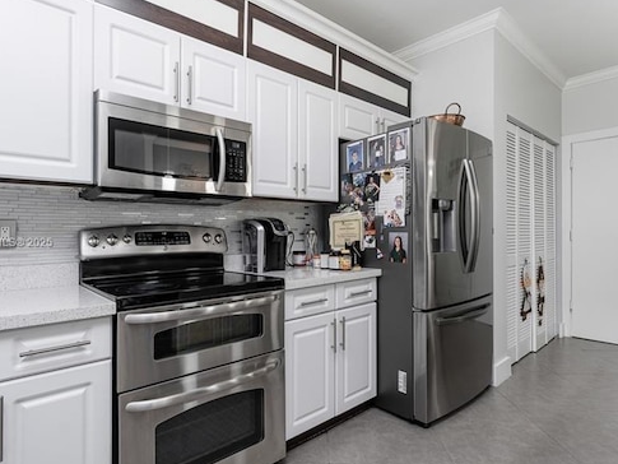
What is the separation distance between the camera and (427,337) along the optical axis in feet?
7.68

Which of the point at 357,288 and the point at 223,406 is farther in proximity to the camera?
the point at 357,288

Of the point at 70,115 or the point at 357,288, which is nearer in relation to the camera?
the point at 70,115

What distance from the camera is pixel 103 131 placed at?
162cm

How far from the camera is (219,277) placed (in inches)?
80.2

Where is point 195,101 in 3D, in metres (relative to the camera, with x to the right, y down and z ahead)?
(-0.57, -0.65, 1.96)

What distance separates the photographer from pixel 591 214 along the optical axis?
14.0 ft

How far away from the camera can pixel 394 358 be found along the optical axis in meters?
2.48

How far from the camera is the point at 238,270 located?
8.19 feet

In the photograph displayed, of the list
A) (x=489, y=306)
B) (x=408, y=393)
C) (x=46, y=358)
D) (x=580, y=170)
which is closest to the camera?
(x=46, y=358)

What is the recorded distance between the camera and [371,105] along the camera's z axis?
2.98 metres

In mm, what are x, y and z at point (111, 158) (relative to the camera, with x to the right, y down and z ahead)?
(-832, -307, 1639)

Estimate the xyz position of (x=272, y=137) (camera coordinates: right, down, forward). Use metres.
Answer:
(-0.22, -0.55, 2.32)

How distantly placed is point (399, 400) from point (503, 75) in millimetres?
2538

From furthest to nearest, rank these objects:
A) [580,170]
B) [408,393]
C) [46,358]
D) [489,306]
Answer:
[580,170] > [489,306] > [408,393] > [46,358]

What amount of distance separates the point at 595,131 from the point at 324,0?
3274 mm

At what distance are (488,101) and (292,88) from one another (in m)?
1.55

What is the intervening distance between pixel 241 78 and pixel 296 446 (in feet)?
6.62

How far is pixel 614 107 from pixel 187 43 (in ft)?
14.1

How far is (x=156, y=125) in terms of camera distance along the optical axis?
177cm

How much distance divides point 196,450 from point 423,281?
148cm

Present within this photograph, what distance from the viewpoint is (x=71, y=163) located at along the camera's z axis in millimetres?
1583

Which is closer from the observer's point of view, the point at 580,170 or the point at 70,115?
the point at 70,115
